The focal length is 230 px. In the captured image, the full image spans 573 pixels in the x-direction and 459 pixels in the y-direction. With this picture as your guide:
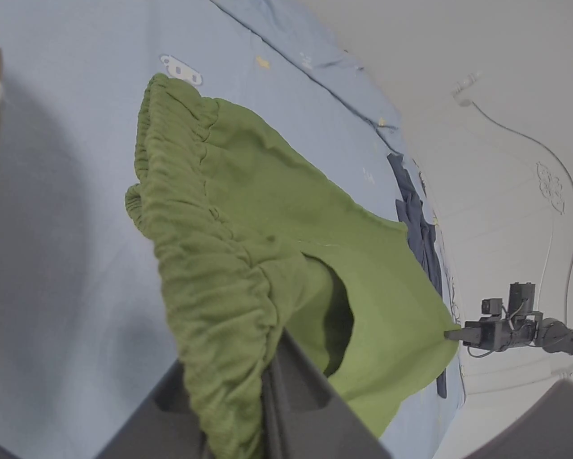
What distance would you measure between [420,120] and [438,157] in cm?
26.8

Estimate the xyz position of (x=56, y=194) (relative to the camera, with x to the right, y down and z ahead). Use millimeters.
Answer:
(-128, -17, 89)

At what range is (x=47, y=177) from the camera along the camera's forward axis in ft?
0.280

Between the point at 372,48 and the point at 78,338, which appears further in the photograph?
the point at 372,48

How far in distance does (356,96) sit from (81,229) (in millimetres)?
697

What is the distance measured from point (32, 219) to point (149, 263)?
0.073 meters

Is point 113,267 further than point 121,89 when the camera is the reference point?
No

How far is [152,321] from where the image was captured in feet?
0.378

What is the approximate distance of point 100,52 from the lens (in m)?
0.121

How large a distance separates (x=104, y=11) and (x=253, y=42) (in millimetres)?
269

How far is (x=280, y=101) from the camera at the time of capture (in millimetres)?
317

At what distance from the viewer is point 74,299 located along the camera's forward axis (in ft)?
0.283

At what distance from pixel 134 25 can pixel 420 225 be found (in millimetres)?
809

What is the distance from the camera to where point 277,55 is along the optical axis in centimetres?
39.0

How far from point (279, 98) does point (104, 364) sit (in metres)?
0.362

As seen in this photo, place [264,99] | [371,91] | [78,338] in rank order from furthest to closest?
[371,91] > [264,99] > [78,338]

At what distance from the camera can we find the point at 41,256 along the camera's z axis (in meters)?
0.077

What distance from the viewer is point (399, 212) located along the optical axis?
1.866 feet

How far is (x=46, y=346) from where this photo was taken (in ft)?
0.227

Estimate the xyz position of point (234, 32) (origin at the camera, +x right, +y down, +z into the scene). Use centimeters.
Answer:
(-7.4, -33.2, 30.0)

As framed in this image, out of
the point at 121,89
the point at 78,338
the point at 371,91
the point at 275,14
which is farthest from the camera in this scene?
the point at 371,91

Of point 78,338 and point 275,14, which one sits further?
point 275,14

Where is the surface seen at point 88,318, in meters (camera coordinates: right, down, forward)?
(-0.099, 0.051, 0.090)
